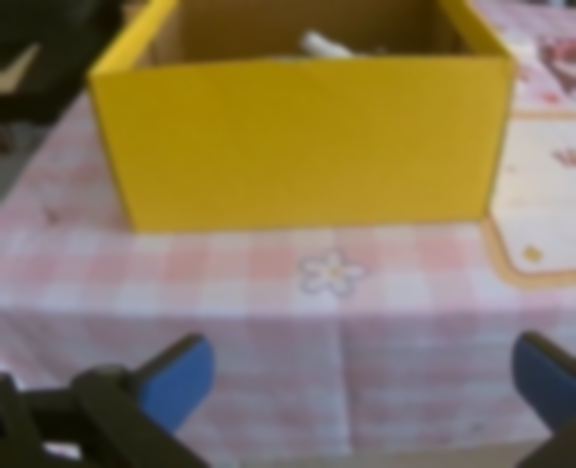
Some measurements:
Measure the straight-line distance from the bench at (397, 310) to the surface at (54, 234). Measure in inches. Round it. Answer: Looks like 9 inches.
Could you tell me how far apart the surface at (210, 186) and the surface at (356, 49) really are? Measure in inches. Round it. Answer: Just about 9 inches.
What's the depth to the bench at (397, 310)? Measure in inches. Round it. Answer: Around 11 inches.
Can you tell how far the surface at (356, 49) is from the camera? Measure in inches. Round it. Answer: Looks like 18 inches.
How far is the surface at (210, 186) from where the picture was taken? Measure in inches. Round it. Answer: Depth: 12 inches.
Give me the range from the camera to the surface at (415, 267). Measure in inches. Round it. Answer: 12 inches, roughly.
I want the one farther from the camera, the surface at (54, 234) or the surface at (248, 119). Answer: The surface at (54, 234) sits farther back.
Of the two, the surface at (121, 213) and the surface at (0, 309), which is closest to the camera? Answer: The surface at (0, 309) is in front.
